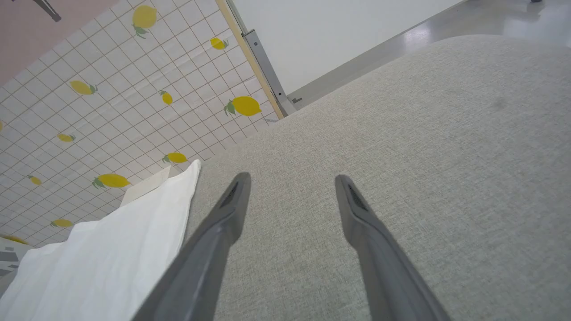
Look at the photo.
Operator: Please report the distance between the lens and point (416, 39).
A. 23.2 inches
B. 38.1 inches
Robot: B. 38.1 inches
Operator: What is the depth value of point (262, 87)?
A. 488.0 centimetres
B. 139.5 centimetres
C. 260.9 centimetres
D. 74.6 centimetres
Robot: D. 74.6 centimetres
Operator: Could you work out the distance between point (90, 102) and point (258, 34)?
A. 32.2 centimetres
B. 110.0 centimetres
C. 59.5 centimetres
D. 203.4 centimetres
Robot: C. 59.5 centimetres
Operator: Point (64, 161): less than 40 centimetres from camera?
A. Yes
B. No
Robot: B. No
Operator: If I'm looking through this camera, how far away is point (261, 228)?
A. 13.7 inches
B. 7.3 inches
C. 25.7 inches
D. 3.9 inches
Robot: B. 7.3 inches
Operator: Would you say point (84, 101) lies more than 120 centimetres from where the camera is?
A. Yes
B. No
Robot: B. No
